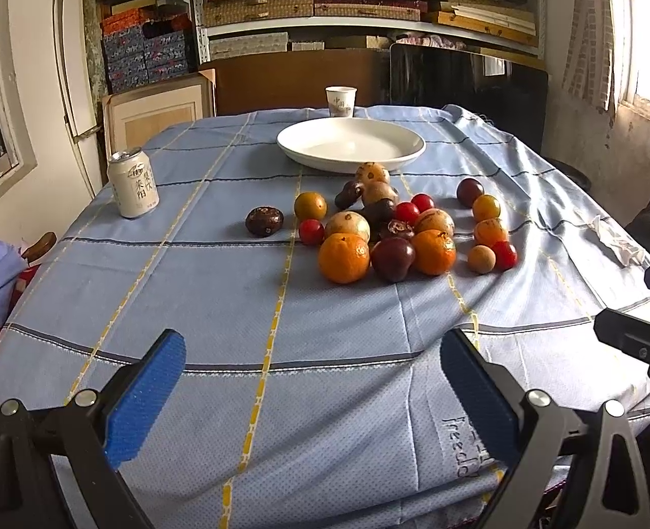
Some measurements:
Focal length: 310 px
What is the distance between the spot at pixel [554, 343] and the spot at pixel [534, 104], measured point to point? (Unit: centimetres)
175.6 centimetres
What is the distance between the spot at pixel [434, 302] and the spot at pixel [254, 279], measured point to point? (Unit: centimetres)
16.6 centimetres
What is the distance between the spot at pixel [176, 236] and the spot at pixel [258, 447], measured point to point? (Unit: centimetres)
27.7 centimetres
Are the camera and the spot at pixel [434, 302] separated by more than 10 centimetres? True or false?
true
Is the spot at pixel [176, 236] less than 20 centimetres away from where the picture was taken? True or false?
false
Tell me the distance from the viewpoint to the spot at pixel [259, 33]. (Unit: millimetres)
1223 millimetres
